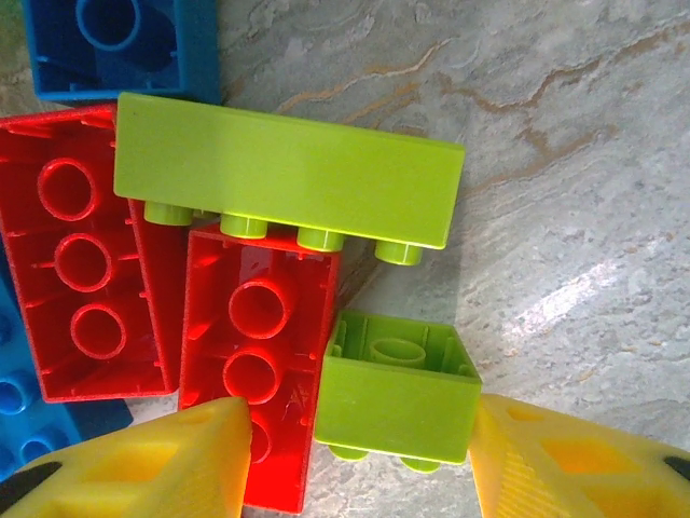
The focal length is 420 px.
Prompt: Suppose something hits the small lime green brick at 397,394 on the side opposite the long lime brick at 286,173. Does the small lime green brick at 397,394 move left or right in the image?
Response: Left

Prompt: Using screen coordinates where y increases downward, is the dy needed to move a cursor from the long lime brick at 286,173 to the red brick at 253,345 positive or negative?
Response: Positive

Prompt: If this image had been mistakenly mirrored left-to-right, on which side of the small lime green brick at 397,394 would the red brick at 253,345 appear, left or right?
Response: Right

